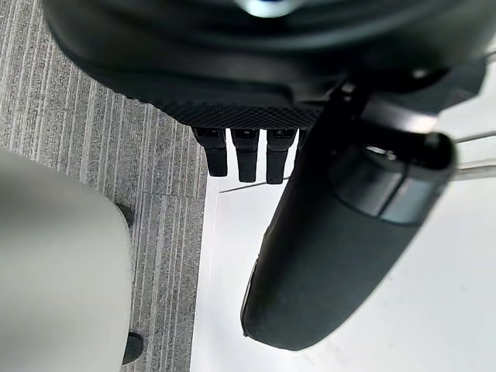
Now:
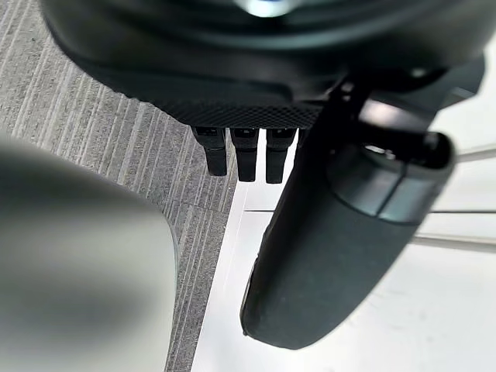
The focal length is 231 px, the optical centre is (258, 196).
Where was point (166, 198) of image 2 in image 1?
[135, 192]
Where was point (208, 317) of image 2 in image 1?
[200, 302]
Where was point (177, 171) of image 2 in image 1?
[143, 162]
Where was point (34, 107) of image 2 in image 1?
out of view
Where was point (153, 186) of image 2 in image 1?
[119, 180]
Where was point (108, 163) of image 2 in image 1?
[66, 162]
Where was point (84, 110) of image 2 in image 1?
[29, 110]
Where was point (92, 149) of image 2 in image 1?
[46, 151]
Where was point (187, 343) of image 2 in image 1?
[183, 330]
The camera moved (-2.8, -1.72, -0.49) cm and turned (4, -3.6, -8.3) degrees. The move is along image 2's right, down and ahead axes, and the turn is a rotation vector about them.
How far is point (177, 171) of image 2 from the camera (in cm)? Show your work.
Same point in image 1: (143, 162)
Lens distortion: small
Corrected for the turn = (143, 162) rotated by (-4, 3.6, 8.3) degrees = (166, 164)
Parallax in x = 166 - 177 = -11 px
Pixels from centre = 166 - 258 = -92 px
Depth = (focal length * move right - pixels from centre * move ahead) / parallax = (231 * (-2.8) - (-92) * (-0.49)) / (-11) = (-646.8 - 45.08) / (-11) = -691.88 / (-11) = 62.9 cm
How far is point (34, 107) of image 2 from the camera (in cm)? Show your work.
Same point in image 1: out of view, so can't triangulate
Depth by eye ~ 51.1 cm
